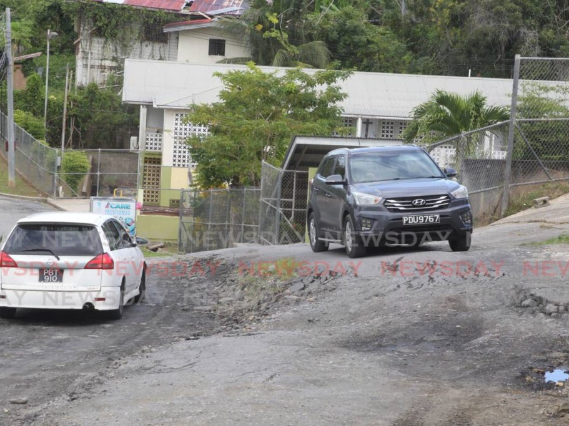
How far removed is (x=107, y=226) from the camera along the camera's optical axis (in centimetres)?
1267

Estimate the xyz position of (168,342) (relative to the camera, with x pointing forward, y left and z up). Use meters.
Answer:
(10.30, 1.35, -1.51)

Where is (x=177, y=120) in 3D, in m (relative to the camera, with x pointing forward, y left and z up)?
(40.44, 4.91, 4.26)

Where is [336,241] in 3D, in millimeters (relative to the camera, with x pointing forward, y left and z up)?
(14997, -888, -476)

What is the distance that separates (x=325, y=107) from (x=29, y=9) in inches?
1292

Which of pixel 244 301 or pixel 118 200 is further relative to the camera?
pixel 118 200

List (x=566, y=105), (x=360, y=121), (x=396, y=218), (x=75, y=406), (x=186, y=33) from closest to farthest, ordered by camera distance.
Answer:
(x=75, y=406), (x=396, y=218), (x=566, y=105), (x=360, y=121), (x=186, y=33)

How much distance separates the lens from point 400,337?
948cm

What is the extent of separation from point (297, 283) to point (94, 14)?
44267mm

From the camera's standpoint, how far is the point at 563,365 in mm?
7955

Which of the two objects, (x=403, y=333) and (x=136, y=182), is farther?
(x=136, y=182)

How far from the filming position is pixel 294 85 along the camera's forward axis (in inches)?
1232

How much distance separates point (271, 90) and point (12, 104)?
14.4 metres

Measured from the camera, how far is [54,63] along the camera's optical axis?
5541 cm

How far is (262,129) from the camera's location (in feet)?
96.2

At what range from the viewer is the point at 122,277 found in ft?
40.1

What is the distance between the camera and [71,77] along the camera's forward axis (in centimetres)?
5430

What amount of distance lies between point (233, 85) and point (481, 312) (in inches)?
915

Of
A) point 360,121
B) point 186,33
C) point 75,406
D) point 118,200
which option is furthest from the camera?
point 186,33

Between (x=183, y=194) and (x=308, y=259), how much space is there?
16442 millimetres

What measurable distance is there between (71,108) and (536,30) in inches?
1014

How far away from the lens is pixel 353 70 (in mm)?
37479

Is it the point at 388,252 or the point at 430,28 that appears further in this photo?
the point at 430,28
